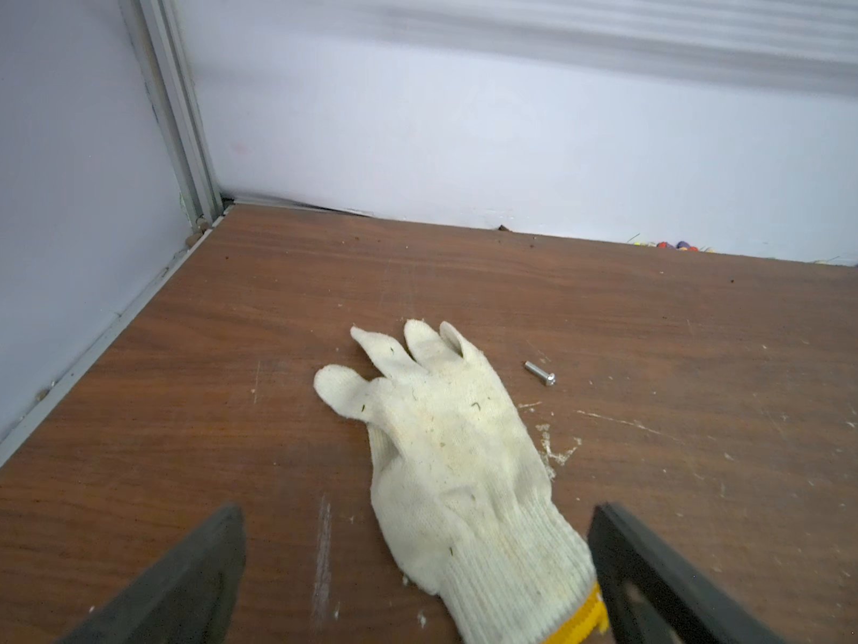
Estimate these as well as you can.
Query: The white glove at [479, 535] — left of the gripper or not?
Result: No
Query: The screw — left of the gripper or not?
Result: No
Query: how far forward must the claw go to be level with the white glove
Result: About 5.4 centimetres along the axis.
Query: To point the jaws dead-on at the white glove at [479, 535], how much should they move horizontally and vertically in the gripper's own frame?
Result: It's 3.4 centimetres right and 8.6 centimetres down in the gripper's frame.
